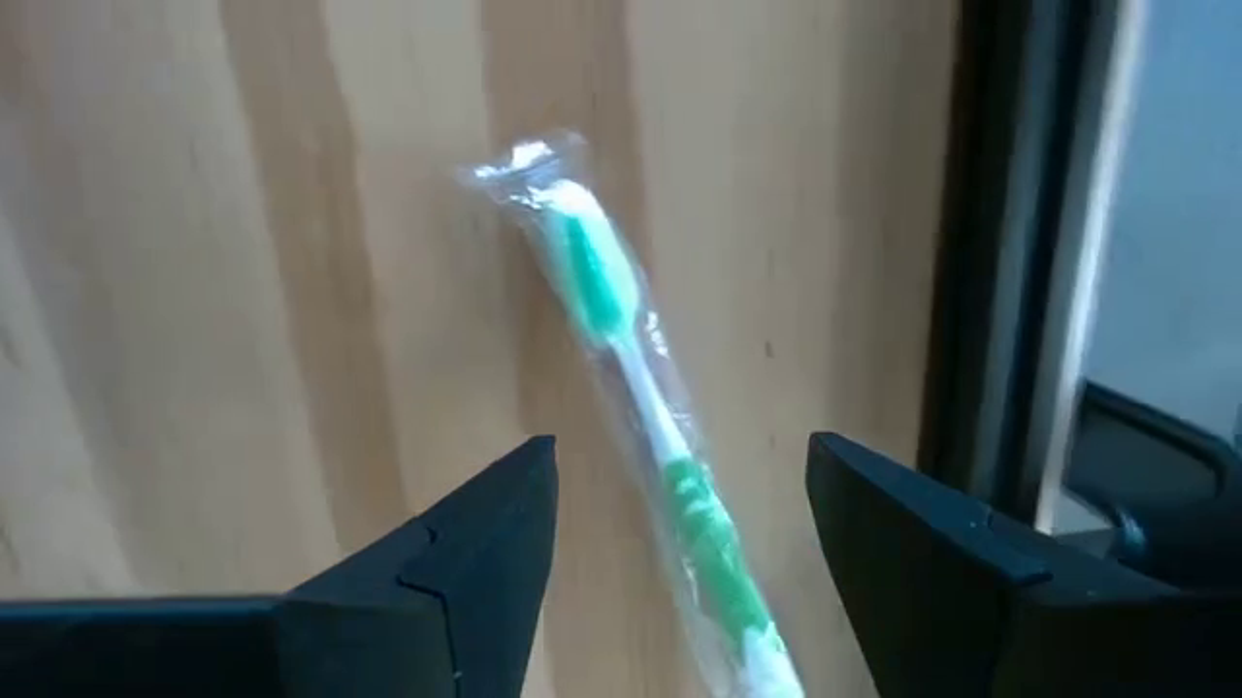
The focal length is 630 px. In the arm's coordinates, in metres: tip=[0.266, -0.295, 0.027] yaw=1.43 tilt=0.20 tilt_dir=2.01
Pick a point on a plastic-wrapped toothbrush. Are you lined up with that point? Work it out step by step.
Plastic-wrapped toothbrush: at (532, 183)
Going straight down, the gripper lands at: (659, 400)
Offset right in the picture: about -0.026 m
Offset up in the picture: about 0.046 m
Picture right, in the arm's axes = (cos(yaw), sin(yaw)) = (cos(1.43), sin(1.43)) = (0.140, 0.990)
Picture up, in the arm's axes = (-sin(yaw), cos(yaw)) = (-0.990, 0.140)
Move = offset right * picture right + offset up * picture up = -0.026 * (0.140, 0.990) + 0.046 * (-0.990, 0.140) = (-0.049, -0.019) m
New position = tip + move = (0.266, -0.295) + (-0.049, -0.019) = (0.217, -0.314) m
Distance to move = sqrt((-0.049)^2 + (-0.019)^2) = 0.053 m
Lined up (within 0.02 m)? 0.053 >= 0.02, so no
